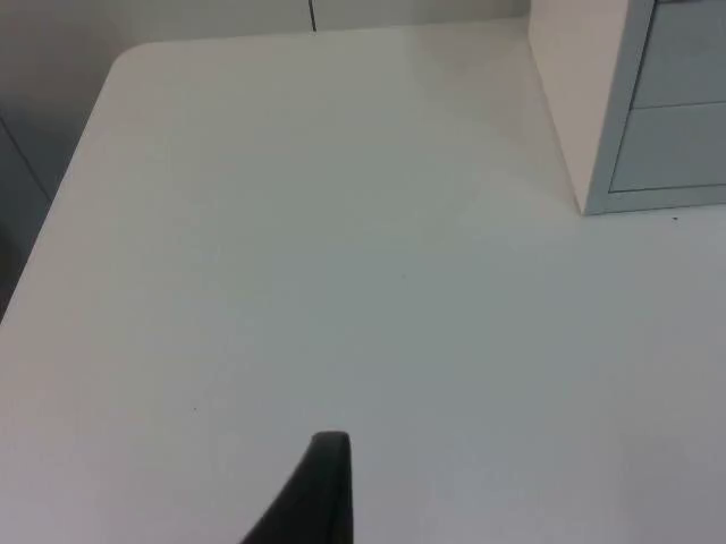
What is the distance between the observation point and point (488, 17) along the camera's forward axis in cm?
73.8

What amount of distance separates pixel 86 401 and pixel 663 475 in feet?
1.187

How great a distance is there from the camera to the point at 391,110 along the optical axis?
650 millimetres

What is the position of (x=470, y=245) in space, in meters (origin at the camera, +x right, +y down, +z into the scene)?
(0.078, -0.030, 0.530)

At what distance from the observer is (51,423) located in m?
0.456

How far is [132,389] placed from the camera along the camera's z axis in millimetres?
468

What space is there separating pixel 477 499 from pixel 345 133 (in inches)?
14.11

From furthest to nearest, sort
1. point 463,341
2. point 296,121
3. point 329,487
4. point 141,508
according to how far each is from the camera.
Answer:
point 296,121, point 463,341, point 141,508, point 329,487

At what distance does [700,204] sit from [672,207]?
0.067 ft

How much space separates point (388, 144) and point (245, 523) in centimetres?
35.0

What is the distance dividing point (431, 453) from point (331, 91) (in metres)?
0.394

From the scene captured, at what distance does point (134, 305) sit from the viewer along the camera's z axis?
0.516m

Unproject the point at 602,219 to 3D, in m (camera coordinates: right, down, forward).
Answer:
(0.181, -0.050, 0.537)

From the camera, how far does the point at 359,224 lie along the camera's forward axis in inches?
21.83

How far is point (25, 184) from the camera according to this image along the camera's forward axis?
894mm

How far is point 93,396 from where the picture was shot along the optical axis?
18.39 inches

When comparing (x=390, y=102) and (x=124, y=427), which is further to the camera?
(x=390, y=102)

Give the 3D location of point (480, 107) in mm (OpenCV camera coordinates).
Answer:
(104, -163, 642)

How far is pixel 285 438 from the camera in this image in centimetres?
43.5

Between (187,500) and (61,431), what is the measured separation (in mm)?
103

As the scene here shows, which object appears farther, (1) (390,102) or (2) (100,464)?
(1) (390,102)

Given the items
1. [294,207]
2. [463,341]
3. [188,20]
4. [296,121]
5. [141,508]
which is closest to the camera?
[141,508]
